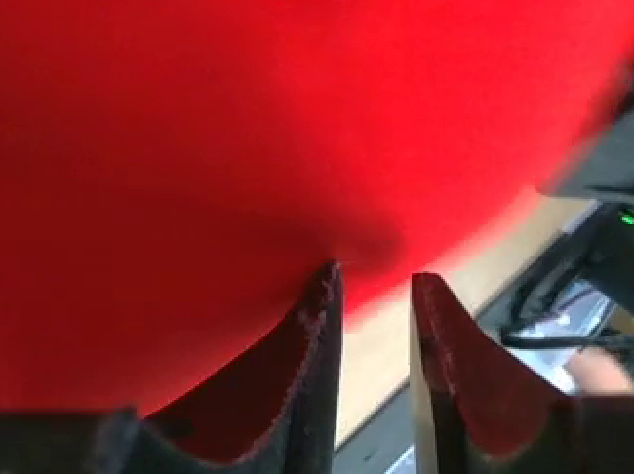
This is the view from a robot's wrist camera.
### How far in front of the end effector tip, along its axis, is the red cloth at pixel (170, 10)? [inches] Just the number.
0.3

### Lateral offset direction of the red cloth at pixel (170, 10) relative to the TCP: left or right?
left

